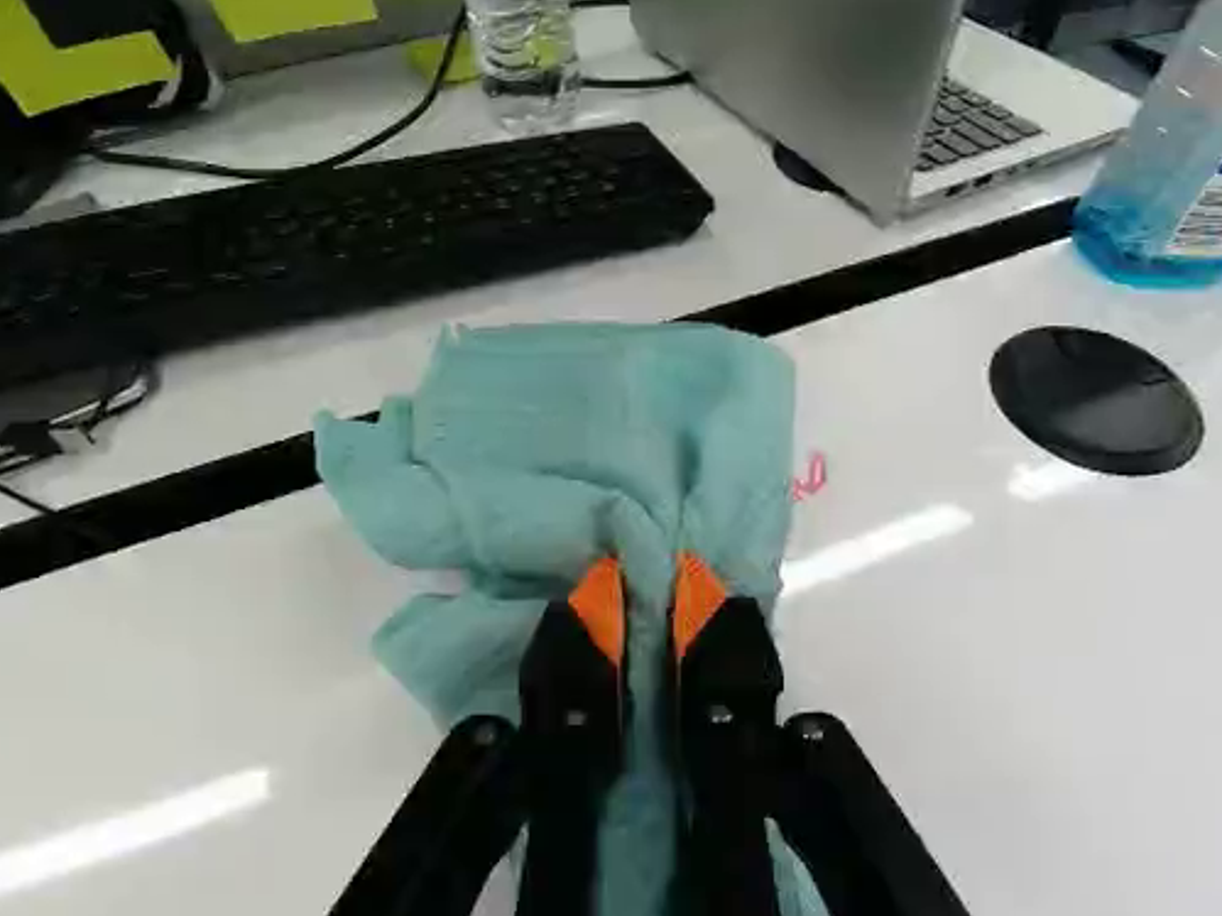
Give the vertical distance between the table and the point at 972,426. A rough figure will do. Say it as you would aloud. Zero inches.
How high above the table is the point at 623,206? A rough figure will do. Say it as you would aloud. One inch.
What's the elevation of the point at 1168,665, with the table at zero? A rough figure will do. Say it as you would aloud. Zero inches.
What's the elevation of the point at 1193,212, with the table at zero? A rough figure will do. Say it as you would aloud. Two inches.
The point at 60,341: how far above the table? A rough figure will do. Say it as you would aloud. One inch.
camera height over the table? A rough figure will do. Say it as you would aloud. Eight inches.
